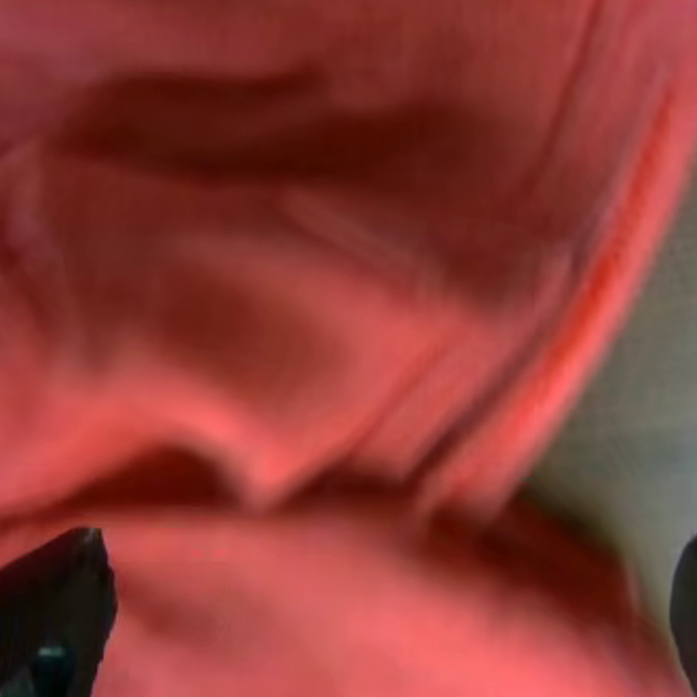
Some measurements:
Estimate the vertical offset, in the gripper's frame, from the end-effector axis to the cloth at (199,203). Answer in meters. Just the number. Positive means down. -0.031
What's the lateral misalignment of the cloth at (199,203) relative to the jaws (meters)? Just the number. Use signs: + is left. 0.043
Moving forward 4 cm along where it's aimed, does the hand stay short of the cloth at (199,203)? Yes
